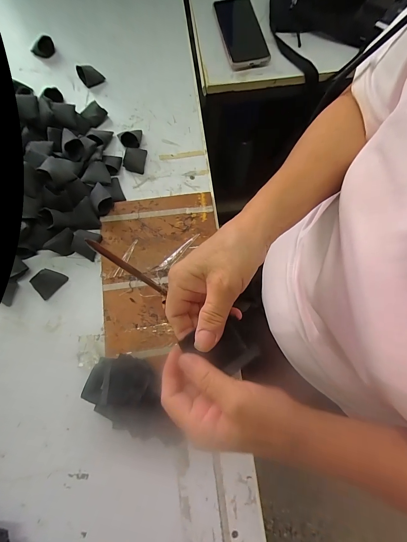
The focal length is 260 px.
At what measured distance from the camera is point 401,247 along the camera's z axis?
0.590ft

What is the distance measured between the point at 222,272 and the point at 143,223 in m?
0.242

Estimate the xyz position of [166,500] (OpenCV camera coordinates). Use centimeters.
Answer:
(-4.6, 29.0, 32.7)

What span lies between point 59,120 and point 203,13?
0.335m

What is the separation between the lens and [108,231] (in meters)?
0.395

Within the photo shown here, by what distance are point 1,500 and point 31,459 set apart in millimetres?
57

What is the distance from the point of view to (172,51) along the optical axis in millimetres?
479

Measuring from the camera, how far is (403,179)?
0.580ft

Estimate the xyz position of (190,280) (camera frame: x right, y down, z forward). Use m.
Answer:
(-0.010, 0.008, 0.208)

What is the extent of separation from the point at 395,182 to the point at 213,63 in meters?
0.431

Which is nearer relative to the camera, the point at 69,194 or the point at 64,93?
the point at 69,194

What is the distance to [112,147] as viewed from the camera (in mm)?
447

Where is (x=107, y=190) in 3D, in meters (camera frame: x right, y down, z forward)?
(-0.148, -0.124, 0.398)

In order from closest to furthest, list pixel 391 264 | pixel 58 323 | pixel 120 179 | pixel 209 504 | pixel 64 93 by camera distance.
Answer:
pixel 391 264 → pixel 209 504 → pixel 58 323 → pixel 120 179 → pixel 64 93

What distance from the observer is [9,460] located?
0.339 metres

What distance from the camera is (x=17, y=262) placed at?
1.239 feet

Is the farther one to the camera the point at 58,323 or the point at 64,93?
the point at 64,93

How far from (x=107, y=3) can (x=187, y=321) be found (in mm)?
701

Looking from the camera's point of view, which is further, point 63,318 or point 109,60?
point 109,60

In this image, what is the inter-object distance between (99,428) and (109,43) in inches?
26.88

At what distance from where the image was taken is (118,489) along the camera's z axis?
0.330 m

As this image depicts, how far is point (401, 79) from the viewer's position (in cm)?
19.6

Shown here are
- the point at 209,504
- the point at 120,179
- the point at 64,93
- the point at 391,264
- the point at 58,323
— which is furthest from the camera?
the point at 64,93
